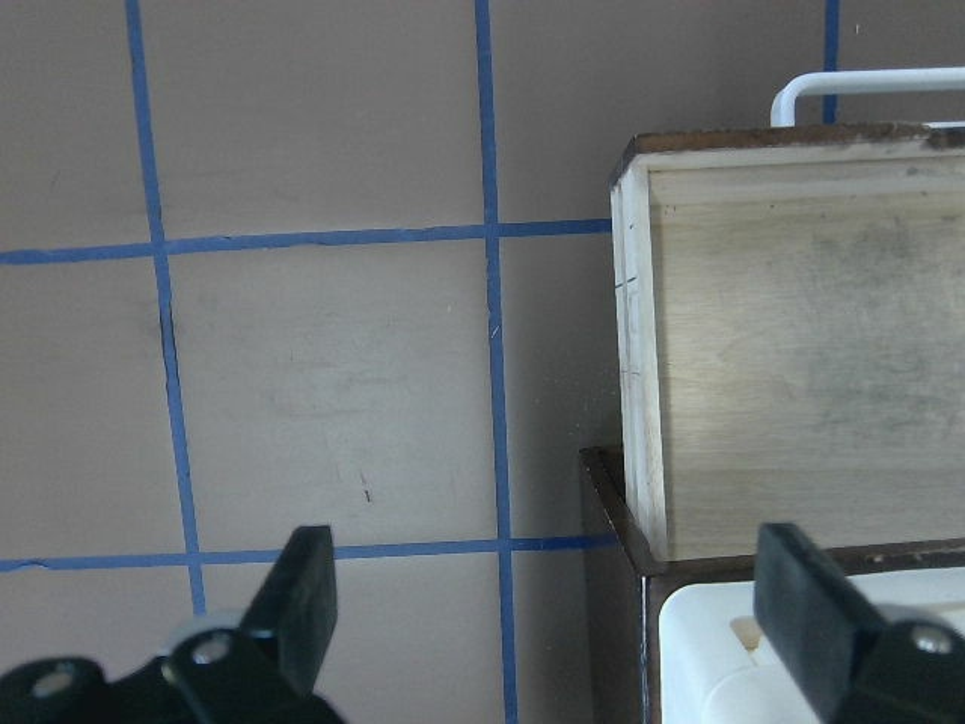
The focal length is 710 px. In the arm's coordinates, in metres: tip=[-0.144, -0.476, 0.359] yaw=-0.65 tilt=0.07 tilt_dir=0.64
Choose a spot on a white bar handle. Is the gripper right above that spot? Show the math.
White bar handle: at (915, 79)
Where the gripper would land: (512, 345)
Offset right in the picture ≈ 0.206 m
Offset up in the picture ≈ 0.150 m
Picture right, in the arm's axes = (cos(yaw), sin(yaw)) = (cos(-0.65), sin(-0.65)) = (0.796, -0.605)
Picture up, in the arm's axes = (-sin(yaw), cos(yaw)) = (0.605, 0.796)
Move = offset right * picture right + offset up * picture up = 0.206 * (0.796, -0.605) + 0.150 * (0.605, 0.796) = (0.255, -0.005) m
New position = tip + move = (-0.144, -0.476) + (0.255, -0.005) = (0.111, -0.481) m
Length of the move = sqrt(0.255^2 + (-0.005)^2) = 0.255 m
Lined up (within 0.02 m)? 0.255 >= 0.02, so no
